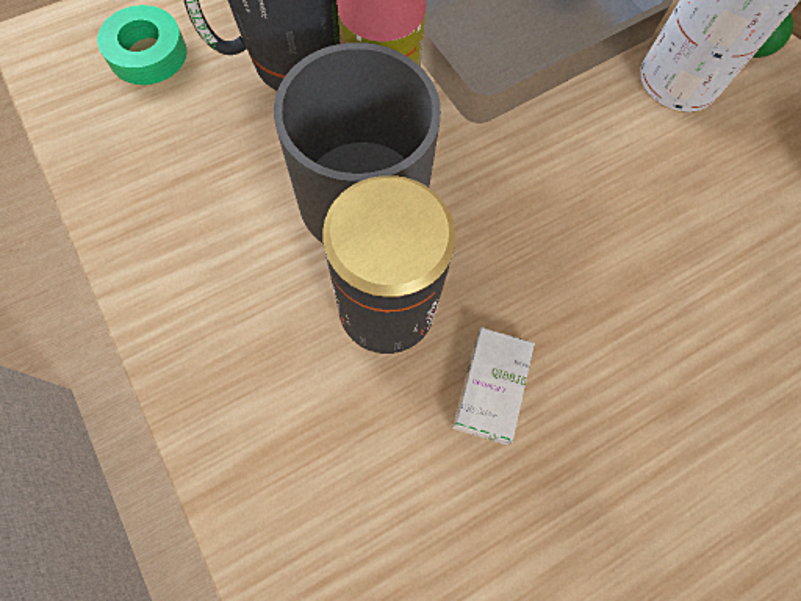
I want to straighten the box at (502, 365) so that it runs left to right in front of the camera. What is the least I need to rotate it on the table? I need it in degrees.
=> about 73°
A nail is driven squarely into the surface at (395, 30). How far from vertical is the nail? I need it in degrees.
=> about 90°
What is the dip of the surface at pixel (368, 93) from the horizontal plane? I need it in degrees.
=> about 90°
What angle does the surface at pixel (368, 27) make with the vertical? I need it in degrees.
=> about 0°
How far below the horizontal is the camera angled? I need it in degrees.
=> about 70°
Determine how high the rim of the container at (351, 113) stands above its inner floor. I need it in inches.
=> about 3.7 in
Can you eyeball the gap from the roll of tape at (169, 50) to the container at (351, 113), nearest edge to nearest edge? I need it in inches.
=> about 5.5 in
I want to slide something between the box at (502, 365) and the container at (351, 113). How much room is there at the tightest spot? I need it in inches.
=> about 3.3 in
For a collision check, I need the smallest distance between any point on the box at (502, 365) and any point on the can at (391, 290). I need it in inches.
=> about 1.2 in
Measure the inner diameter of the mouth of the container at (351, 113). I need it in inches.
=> about 3.4 in
